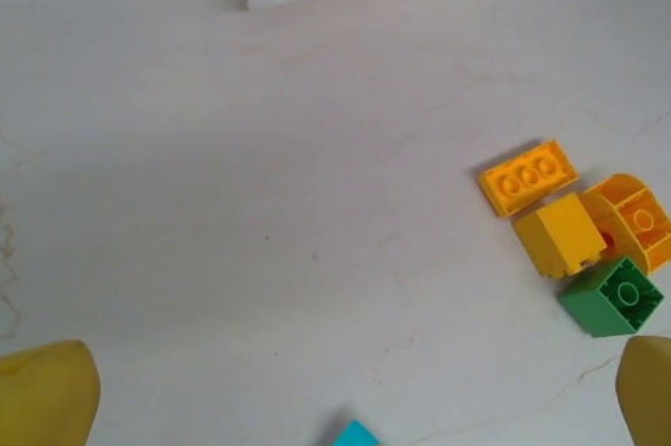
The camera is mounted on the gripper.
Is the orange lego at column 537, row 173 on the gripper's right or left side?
Right.
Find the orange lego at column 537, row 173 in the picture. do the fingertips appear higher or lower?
Lower.
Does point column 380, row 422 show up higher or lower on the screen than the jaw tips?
Lower.
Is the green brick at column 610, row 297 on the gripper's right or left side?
Right.
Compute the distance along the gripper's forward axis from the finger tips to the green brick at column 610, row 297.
17.0 cm.
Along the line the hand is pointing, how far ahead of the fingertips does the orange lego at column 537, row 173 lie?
23.6 cm.
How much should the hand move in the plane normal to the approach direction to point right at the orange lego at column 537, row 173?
12.0 cm right, 7.5 cm down.
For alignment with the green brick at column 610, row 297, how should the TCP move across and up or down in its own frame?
14.9 cm right, 12.3 cm down.
